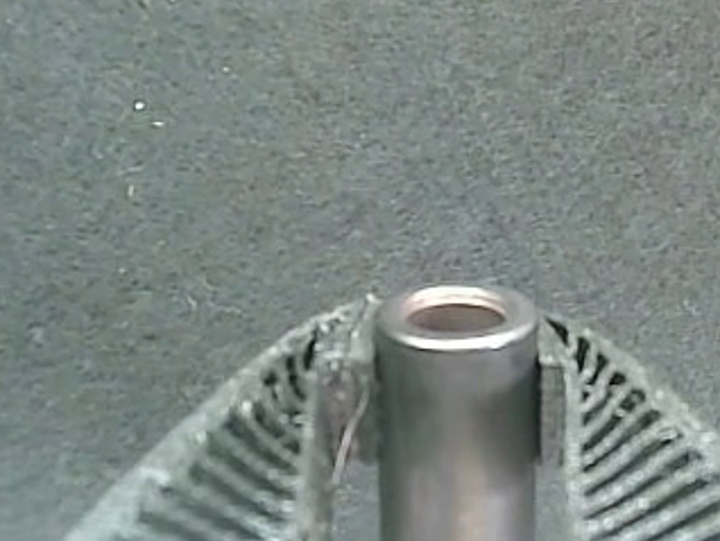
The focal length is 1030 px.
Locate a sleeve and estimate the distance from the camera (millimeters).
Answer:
(456, 478), 124 millimeters

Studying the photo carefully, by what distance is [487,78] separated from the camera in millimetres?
195

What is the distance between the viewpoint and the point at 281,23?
0.185m

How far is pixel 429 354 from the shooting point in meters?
0.120

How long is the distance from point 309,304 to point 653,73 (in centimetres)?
8.7

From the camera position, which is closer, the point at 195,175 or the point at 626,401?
the point at 626,401

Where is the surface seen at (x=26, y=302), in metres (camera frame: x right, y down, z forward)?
(-0.051, 0.004, 0.170)

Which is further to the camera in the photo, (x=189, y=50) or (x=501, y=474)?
(x=189, y=50)

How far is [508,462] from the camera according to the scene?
124 millimetres

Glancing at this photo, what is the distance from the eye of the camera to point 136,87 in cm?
17.8

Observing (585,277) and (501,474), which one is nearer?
(501,474)

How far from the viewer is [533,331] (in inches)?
4.84

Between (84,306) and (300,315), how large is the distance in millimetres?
34

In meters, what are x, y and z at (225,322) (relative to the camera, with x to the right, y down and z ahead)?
(-0.022, 0.008, 0.177)

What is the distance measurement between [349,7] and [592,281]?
0.070 m

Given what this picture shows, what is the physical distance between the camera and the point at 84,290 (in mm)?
172

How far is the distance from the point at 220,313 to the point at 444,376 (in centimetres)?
6.6

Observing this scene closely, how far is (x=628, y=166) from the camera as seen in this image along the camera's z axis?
20.1 centimetres
